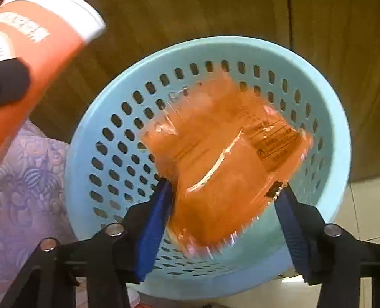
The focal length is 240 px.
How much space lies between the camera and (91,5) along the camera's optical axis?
233mm

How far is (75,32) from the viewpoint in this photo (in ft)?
0.356

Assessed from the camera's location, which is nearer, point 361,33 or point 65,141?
point 361,33

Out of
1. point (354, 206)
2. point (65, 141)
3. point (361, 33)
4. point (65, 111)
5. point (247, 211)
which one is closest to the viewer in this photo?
point (247, 211)

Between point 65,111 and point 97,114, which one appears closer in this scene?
point 97,114

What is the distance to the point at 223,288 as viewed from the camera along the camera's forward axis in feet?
0.411

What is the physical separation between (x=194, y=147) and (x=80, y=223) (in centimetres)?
13.6

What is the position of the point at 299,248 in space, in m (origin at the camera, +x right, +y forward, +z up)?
(0.039, 0.076, -0.036)

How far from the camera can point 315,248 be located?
6.9 cm

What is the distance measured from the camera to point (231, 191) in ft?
0.329

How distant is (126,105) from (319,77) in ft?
0.737

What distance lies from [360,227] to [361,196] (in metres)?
0.109

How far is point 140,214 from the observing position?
0.093m

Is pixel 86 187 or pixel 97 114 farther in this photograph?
pixel 97 114

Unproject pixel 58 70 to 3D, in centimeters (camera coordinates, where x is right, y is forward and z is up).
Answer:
(-7.5, 10.9, 4.3)

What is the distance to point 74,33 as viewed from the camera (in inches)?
4.27

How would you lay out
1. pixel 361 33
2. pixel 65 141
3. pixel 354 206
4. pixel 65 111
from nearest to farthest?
pixel 361 33 < pixel 65 111 < pixel 65 141 < pixel 354 206

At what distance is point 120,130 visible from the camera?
0.288 m

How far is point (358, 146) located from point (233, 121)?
509 millimetres

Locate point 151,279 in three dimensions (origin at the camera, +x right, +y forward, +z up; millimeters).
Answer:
(-29, 142, -85)

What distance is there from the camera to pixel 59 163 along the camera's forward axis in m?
0.296

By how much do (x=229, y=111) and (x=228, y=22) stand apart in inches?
7.45

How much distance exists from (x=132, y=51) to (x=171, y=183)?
25.5 centimetres
